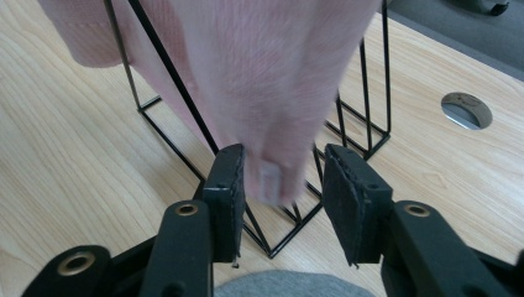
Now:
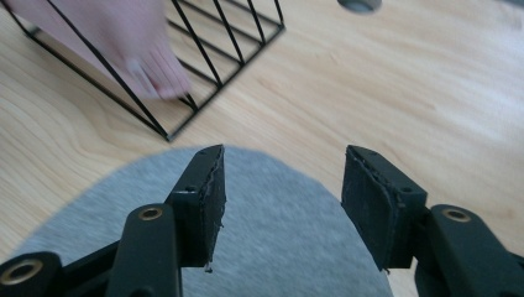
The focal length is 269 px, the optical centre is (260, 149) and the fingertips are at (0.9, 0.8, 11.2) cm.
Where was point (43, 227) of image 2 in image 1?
out of view
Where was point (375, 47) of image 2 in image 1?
[486, 173]
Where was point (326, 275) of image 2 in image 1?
out of view
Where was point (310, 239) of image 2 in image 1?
out of view
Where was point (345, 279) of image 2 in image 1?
out of view
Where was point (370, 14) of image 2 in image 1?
[478, 129]
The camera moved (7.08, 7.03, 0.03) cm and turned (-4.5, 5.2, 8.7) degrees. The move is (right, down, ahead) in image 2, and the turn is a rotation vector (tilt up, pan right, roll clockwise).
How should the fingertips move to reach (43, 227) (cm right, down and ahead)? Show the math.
Same point in image 1: out of view, so can't triangulate
Estimated depth ≈ 17.0 cm
Right of the camera ≈ -13.9 cm
Down from the camera ≈ 5.0 cm
Offset = (right, down, depth) - fingertips = (-13.9, 5.0, 17.0) - (0.9, 0.8, 11.2) = (-14.8, 4.2, 5.8) cm
Between the fingers? no
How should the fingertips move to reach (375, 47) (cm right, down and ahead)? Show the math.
Same point in image 1: (486, 173)
Lens distortion: small
With the camera's turn undone = (486, 173) rotated by (4.5, -5.2, -8.7) degrees = (447, 121)
Disparity in y = 121 - 47 = 74 px
Pixels from centre = 121 - 149 = -28 px
Depth = (focal length · move down - pixels from centre · move ahead) / disparity = (269 · 7.03 - (-28) · 0.03) / 74 = (1891.07 - (-0.84)) / 74 = 1891.91 / 74 = 25.6 cm
Right of the camera = (x - centre x) · depth / focal length = (375 - 260) · 25.6 / 269 = 10.9 cm
Down from the camera = (y - centre y) · depth / focal length = (47 - 149) · 25.6 / 269 = -9.7 cm
Offset = (right, down, depth) - fingertips = (10.9, -9.7, 25.6) - (0.9, 0.8, 11.2) = (10.0, -10.5, 14.4) cm
Between the fingers? no
